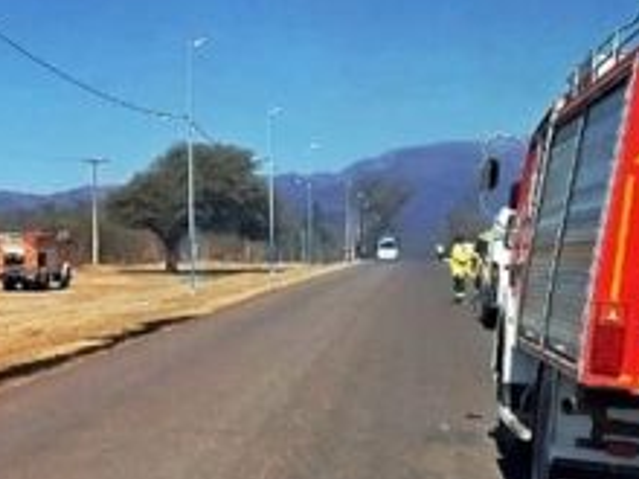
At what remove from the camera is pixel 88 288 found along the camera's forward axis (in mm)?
72237

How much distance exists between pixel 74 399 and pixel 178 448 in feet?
16.0

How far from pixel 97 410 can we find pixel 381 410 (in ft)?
9.36

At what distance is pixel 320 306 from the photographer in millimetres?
42578

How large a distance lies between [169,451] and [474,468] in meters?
2.37

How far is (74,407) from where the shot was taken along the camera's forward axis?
16.6 metres

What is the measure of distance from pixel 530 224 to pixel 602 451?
353 cm

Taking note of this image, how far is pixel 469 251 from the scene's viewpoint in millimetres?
45165

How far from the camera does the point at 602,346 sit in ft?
27.8

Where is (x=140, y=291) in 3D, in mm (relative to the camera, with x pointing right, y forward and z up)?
(-7254, 65101, -2141)

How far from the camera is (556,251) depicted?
10.3 m

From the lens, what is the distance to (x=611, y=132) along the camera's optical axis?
357 inches

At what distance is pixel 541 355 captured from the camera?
1024cm

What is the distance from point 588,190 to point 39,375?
13484mm

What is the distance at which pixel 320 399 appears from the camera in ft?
56.8

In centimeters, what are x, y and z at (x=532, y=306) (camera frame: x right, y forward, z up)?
(142, 1125, -45)

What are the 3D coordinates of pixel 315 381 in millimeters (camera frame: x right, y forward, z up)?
(-72, 19449, -1703)
